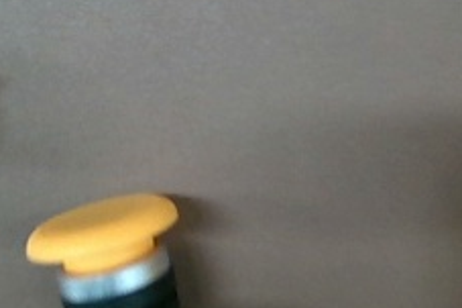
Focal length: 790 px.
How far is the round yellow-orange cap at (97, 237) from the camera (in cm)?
19.6
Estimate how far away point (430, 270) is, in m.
0.207
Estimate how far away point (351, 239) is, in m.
0.211
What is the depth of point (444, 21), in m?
0.201
